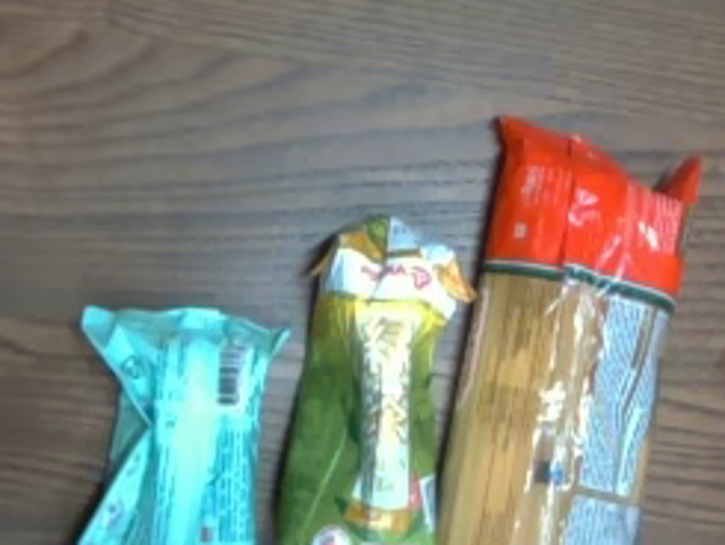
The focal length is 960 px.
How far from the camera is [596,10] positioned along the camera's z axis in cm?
44.0

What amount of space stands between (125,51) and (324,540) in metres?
0.214

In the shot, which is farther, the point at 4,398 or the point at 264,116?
the point at 264,116

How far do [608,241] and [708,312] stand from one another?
8.2 centimetres

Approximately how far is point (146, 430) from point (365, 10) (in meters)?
0.202

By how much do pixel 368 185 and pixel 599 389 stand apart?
0.418ft

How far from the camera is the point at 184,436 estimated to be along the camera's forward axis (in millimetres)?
355

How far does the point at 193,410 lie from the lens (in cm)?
35.7

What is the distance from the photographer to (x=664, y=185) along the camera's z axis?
0.431 meters

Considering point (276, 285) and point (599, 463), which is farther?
point (276, 285)

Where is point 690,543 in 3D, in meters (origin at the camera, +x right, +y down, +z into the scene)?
(0.140, 0.115, 0.418)

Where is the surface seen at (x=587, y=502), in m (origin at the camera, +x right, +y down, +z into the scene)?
(0.085, 0.086, 0.369)

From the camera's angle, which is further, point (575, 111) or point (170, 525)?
point (575, 111)

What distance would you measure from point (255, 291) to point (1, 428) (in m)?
0.112

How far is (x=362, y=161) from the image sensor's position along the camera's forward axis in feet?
1.357

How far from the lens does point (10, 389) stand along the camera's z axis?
0.381 meters

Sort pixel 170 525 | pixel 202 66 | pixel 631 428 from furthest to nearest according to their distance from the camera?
pixel 202 66, pixel 631 428, pixel 170 525

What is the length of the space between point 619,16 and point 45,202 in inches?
10.64

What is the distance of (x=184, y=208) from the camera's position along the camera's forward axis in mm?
399

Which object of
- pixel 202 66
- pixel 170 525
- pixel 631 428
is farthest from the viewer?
pixel 202 66

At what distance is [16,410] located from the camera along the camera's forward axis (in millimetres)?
381

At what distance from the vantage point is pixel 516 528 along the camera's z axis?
365 mm

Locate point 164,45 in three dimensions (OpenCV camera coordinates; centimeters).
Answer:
(-8.5, -9.7, 40.6)
